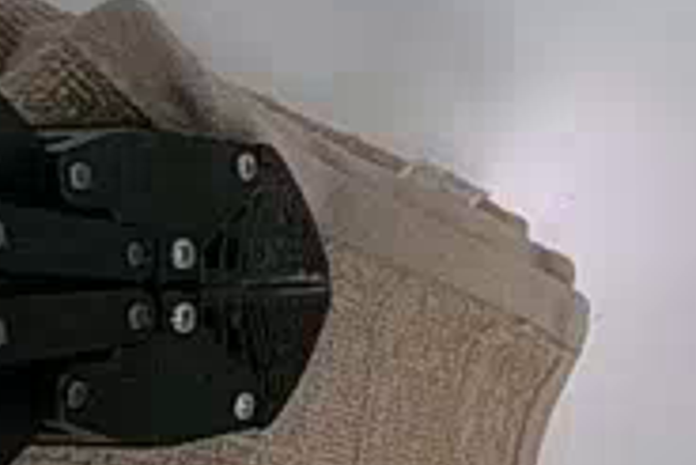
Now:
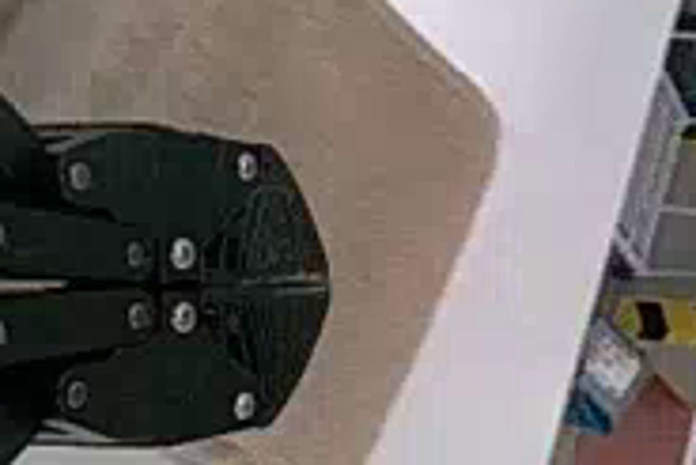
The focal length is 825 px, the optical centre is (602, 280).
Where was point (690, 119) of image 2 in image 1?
out of view
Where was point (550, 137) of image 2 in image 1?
out of view
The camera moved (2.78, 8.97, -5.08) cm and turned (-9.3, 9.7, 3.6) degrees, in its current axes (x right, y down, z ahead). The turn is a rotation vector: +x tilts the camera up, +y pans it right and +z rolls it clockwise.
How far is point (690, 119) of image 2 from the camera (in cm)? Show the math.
Match in image 1: out of view, so can't triangulate
Estimated depth ≈ 256.4 cm
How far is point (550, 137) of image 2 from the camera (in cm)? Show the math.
Match in image 1: out of view, so can't triangulate
Estimated depth ≈ 47.9 cm
